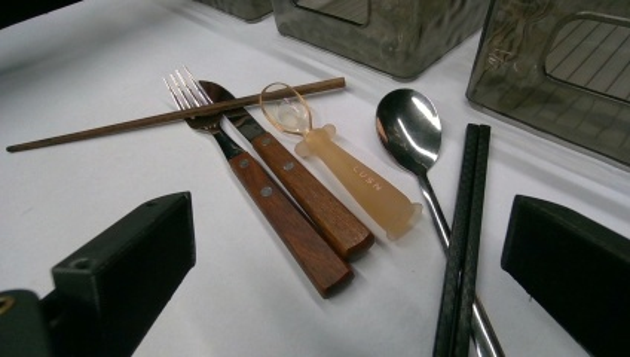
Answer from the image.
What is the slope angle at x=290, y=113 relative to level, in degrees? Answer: 5°
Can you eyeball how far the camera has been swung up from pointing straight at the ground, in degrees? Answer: 41°
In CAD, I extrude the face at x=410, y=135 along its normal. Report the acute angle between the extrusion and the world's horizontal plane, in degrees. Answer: 67°
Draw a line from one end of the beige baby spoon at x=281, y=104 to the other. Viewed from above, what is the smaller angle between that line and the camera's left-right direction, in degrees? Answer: 61°
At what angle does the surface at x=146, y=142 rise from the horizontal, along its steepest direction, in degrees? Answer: 0°
